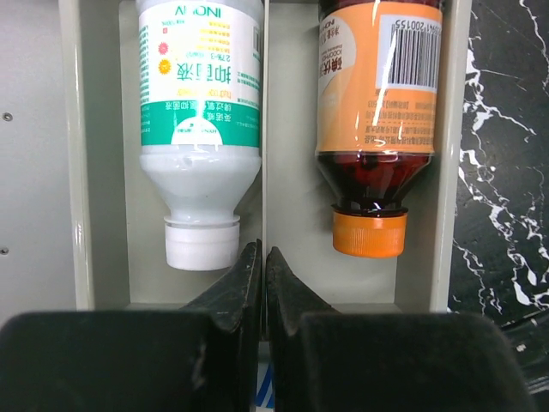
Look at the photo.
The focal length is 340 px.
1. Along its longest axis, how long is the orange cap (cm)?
3 centimetres
